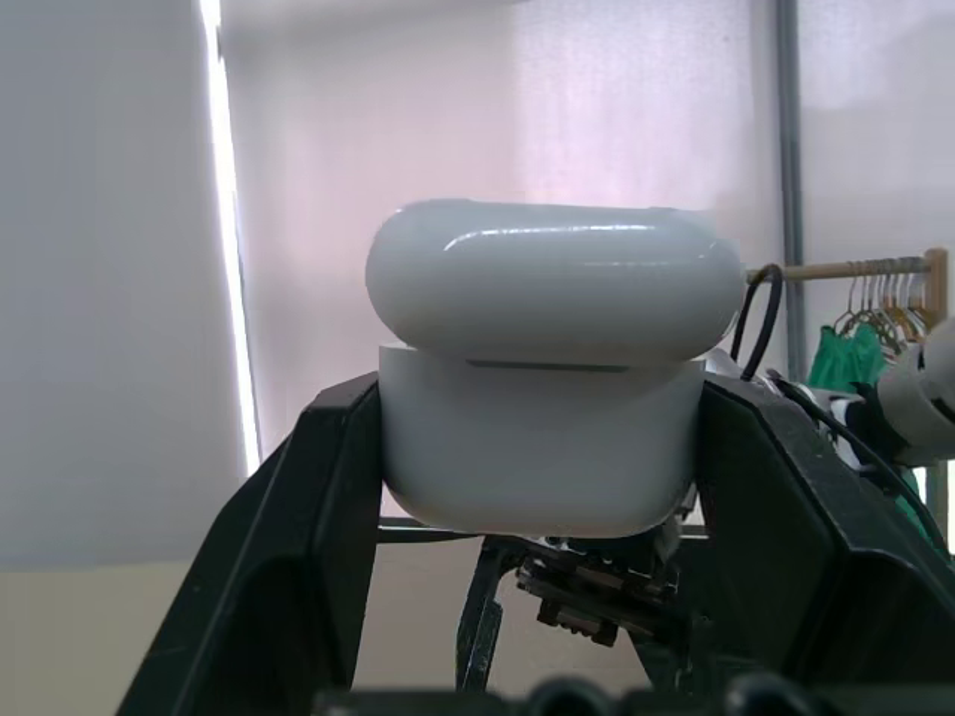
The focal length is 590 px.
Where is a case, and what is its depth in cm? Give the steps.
Position in the image: (545, 388)
Edges: (541, 535), (558, 206)
Size in the image = sqrt((558 - 541)^2 + (535 - 206)^2) = 329 px
True size: about 5.0 cm
Distance = focal length * true size / size in the image = 590 * 5.0 / 329 = 9.0 cm
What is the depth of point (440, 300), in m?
0.07
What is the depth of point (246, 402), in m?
1.01
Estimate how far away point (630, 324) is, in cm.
7.4
